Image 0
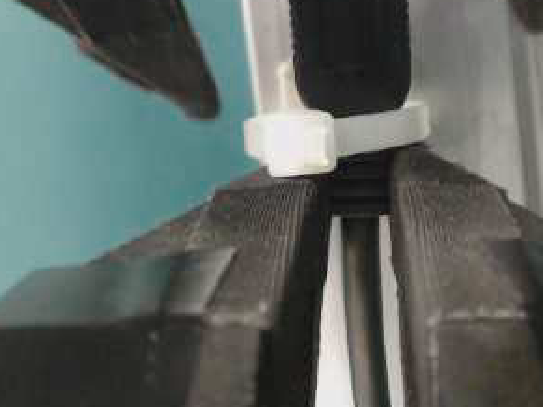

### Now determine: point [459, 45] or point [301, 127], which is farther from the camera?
point [459, 45]

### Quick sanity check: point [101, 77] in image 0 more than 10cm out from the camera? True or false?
true

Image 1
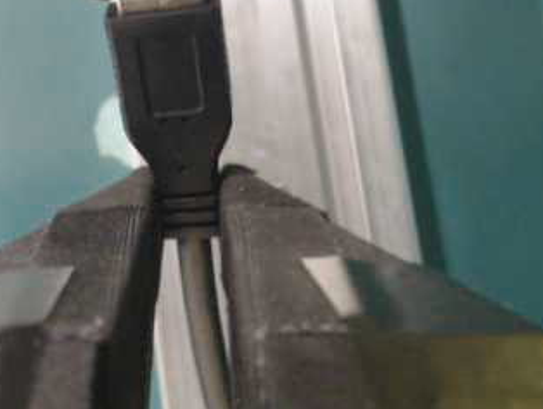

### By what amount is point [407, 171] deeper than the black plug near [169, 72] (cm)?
approximately 11.9cm

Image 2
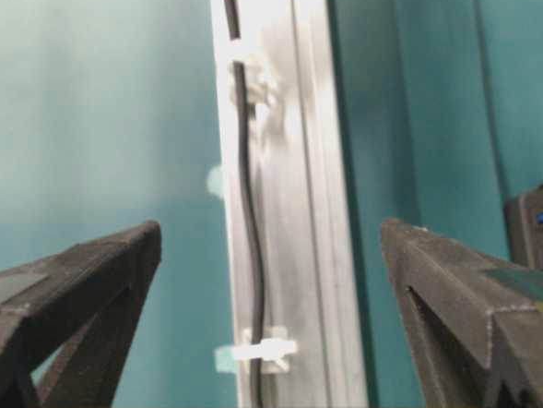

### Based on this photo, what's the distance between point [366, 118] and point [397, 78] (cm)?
approximately 3.0cm

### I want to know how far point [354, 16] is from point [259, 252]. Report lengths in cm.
approximately 14.8cm

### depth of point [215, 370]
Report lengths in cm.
approximately 30.2cm

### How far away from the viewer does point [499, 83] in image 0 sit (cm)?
approximately 19.5cm

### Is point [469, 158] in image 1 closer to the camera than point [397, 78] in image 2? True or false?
true

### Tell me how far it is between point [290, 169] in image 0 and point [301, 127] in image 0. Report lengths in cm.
approximately 0.5cm

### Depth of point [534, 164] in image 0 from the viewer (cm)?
approximately 19.7cm

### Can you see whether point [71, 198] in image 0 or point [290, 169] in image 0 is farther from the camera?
point [71, 198] in image 0

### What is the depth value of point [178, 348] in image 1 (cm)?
approximately 25.1cm

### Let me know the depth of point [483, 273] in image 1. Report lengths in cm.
approximately 27.1cm

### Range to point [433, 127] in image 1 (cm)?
approximately 27.6cm

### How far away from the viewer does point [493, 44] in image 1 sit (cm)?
approximately 27.9cm

